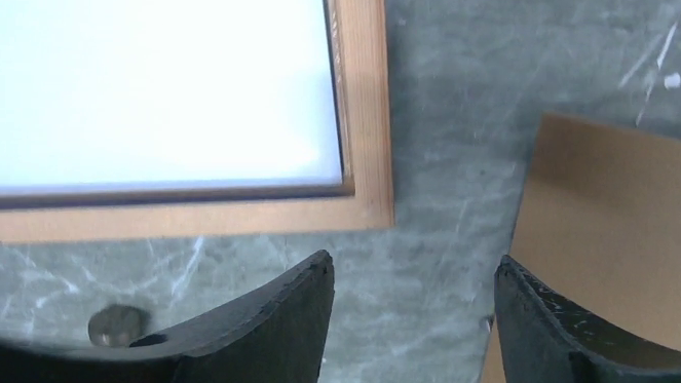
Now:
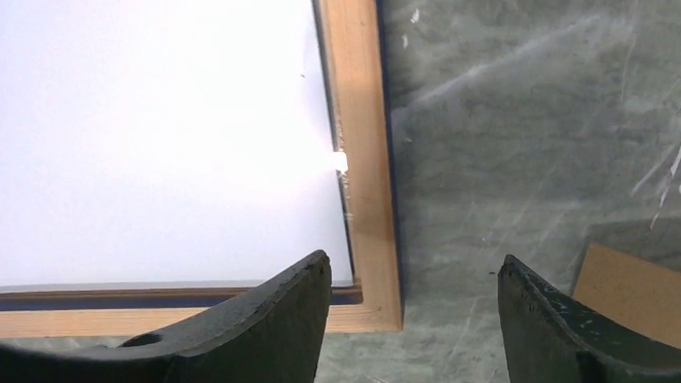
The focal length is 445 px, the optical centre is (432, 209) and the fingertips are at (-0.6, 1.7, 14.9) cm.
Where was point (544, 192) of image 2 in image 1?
[536, 84]
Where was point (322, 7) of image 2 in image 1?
out of view
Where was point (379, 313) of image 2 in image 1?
[371, 207]
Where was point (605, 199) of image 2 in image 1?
[594, 93]
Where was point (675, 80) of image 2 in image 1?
out of view
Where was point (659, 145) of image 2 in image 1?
[648, 34]
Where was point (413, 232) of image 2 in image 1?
[405, 127]
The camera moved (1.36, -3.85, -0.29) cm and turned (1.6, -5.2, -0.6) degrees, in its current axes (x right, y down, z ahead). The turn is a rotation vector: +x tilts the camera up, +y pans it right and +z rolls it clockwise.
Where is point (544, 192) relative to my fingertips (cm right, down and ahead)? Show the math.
In image 1: (536, 84)
Lens distortion: small
Corrected for the turn = (536, 84) rotated by (-1.6, 5.2, 0.6) degrees = (580, 96)
Disparity in y = 96 - 192 = -96 px
Pixels from centre = 96 - 209 = -113 px
Depth = (focal length * move down - pixels from centre * move ahead) / disparity = (445 * (-3.85) - (-113) * (-0.29)) / (-96) = (-1713.25 - 32.77) / (-96) = -1746.02 / (-96) = 18.2 cm
Right of the camera = (x - centre x) * depth / focal length = (544 - 432) * 18.2 / 445 = 4.6 cm
Down from the camera = (y - centre y) * depth / focal length = (192 - 209) * 18.2 / 445 = -0.7 cm
From the fingertips = (right, down, depth) - fingertips = (4.6, -0.7, 18.2) - (-0.6, 1.7, 14.9) = (5.2, -2.4, 3.3) cm
Is that point where the fingertips would close? no
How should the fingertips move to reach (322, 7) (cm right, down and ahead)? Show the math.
In image 1: out of view, so can't triangulate
Depth by eye: about 14.8 cm
Right of the camera = (x - centre x) * depth / focal length = (322 - 432) * 14.8 / 445 = -3.7 cm
Down from the camera = (y - centre y) * depth / focal length = (7 - 209) * 14.8 / 445 = -6.7 cm
From the fingertips = (right, down, depth) - fingertips = (-3.7, -6.7, 14.8) - (-0.6, 1.7, 14.9) = (-3.1, -8.4, -0.1) cm
Is that point where the fingertips would close? no
